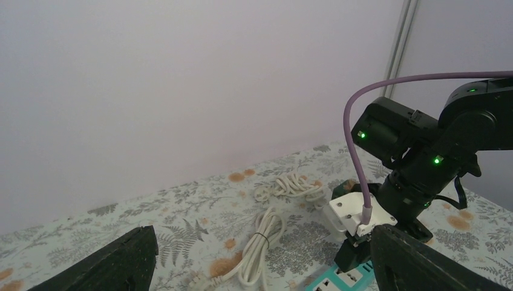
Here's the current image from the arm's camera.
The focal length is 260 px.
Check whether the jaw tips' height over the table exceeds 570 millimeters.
nope
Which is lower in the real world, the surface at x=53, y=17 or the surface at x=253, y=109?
the surface at x=253, y=109
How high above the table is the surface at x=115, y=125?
185 millimeters
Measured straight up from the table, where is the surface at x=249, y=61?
283 millimeters
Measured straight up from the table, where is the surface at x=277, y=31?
344 millimeters
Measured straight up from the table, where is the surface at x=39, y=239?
0 millimeters
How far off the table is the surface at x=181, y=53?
310 millimeters
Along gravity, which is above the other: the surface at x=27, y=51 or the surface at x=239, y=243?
the surface at x=27, y=51
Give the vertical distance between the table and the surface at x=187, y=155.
79 millimeters
